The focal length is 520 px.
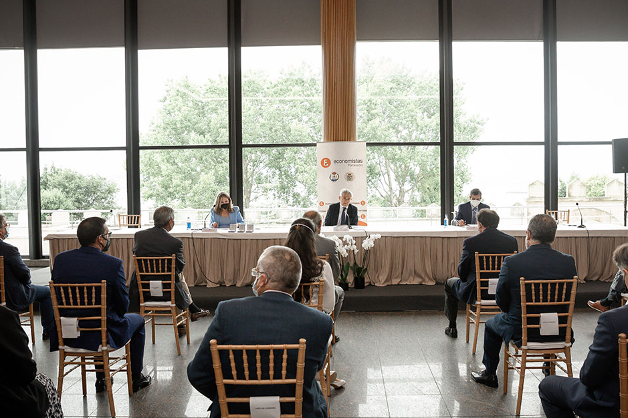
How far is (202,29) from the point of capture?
965 cm

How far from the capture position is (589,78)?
9.10 m

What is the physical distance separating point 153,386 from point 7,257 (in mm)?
1849

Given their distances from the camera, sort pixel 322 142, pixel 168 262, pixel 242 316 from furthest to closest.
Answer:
pixel 322 142, pixel 168 262, pixel 242 316

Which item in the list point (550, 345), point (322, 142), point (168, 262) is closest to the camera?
point (550, 345)

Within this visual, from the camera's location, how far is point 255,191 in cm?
975

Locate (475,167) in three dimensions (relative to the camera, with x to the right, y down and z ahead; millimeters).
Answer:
(2956, -750, 9338)

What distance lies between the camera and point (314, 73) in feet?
31.4

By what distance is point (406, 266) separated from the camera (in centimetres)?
692

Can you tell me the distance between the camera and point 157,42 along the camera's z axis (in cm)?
972

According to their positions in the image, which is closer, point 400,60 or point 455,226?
point 455,226

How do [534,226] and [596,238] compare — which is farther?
[596,238]

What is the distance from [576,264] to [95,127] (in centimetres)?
841

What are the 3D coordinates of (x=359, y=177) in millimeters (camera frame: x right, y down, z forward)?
(793, -538, 8974)

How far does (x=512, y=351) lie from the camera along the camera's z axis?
4591 millimetres

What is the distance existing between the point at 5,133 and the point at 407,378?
9.04m

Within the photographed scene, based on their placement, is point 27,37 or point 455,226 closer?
point 455,226

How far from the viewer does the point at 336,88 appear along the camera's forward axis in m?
9.14

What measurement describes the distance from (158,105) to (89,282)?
667 cm

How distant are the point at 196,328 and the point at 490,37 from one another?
7.17 meters

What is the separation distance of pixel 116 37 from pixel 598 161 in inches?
357

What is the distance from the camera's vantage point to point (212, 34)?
9.63 m

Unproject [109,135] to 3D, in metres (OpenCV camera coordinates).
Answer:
(-3.74, -1.36, 9.81)
